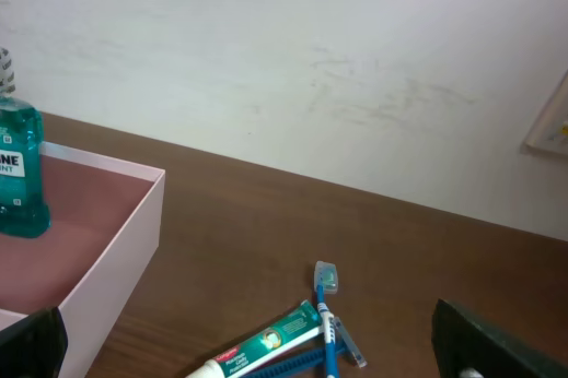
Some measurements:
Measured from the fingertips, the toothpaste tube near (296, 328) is 23.1cm away.
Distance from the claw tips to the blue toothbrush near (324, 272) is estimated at 30.2cm.
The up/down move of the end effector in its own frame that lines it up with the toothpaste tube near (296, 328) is 16.0cm down.
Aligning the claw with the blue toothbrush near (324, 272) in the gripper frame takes 9.3cm right and 16.0cm down.
